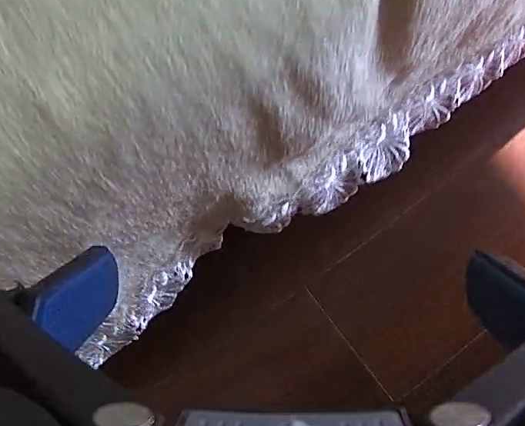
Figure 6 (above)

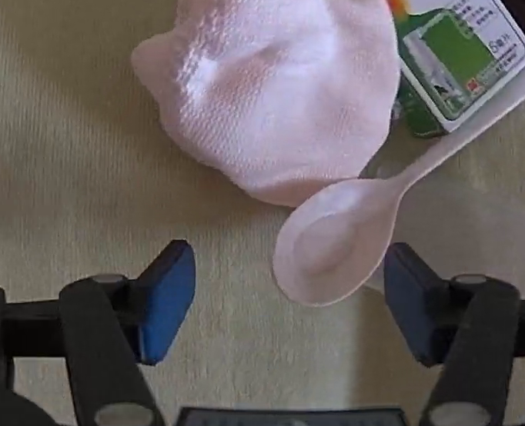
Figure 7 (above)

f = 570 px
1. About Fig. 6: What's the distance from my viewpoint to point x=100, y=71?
191 millimetres
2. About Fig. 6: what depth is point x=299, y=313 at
547 millimetres
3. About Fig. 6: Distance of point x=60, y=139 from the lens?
195 millimetres
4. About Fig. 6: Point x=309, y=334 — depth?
542 millimetres
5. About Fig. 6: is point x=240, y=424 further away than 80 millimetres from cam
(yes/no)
no
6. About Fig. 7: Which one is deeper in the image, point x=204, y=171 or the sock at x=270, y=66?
point x=204, y=171
